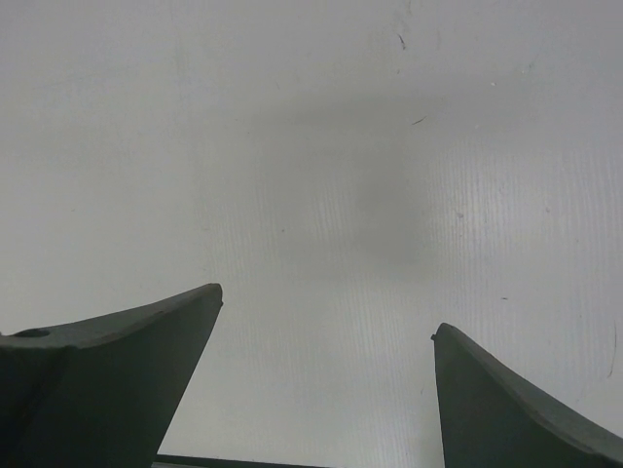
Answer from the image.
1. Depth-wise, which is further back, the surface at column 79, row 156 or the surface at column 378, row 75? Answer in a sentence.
In terms of distance to the camera, between the surface at column 79, row 156 and the surface at column 378, row 75 the larger belongs to the surface at column 79, row 156.
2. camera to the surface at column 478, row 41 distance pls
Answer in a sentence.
Seen from the camera, the surface at column 478, row 41 lies at a depth of 304 mm.
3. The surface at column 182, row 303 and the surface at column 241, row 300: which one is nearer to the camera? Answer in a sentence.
From the camera's viewpoint, the closer of the surface at column 182, row 303 and the surface at column 241, row 300 is the surface at column 182, row 303.
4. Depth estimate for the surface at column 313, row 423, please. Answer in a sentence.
From the lens, the surface at column 313, row 423 is about 415 mm away.
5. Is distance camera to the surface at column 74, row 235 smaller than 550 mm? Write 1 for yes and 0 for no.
1
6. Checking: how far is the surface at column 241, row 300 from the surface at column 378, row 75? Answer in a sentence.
The distance from the surface at column 241, row 300 to the surface at column 378, row 75 is 252 mm.
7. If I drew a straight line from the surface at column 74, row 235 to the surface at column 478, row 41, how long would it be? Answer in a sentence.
The segment joining the surface at column 74, row 235 and the surface at column 478, row 41 has a length of 437 mm.
